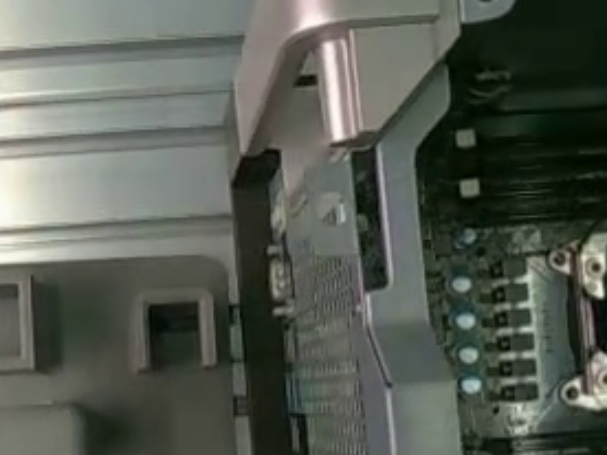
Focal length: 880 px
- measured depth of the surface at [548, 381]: 37.6 cm
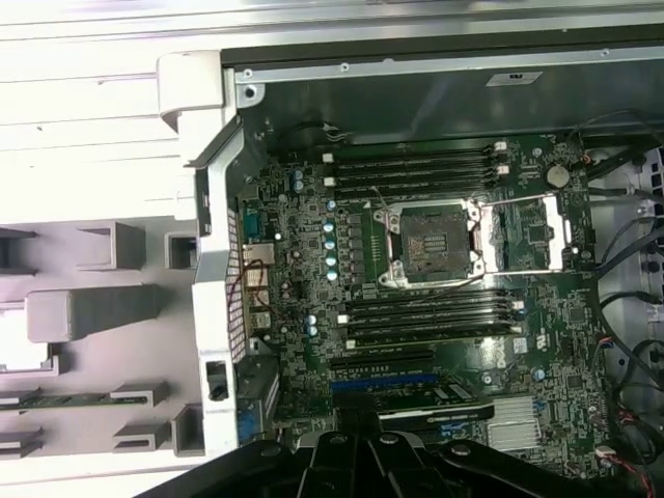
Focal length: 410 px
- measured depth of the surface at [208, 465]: 10.2 cm
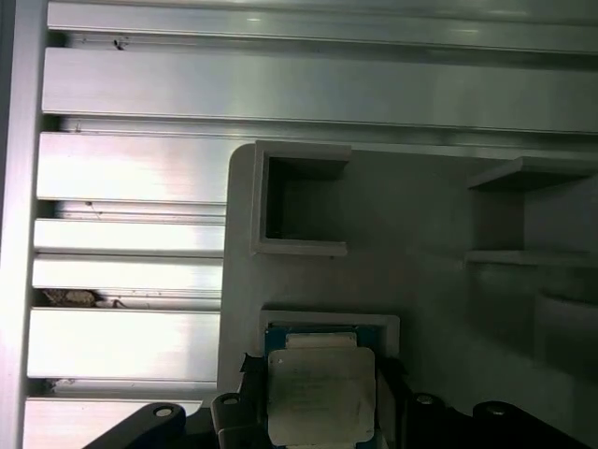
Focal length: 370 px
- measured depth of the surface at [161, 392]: 16.6 cm
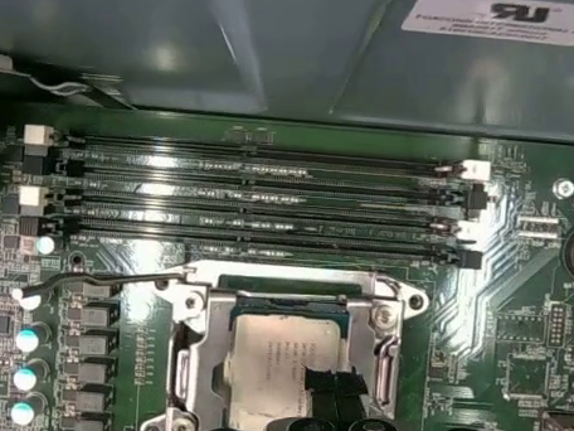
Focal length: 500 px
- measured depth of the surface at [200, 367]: 18.1 cm
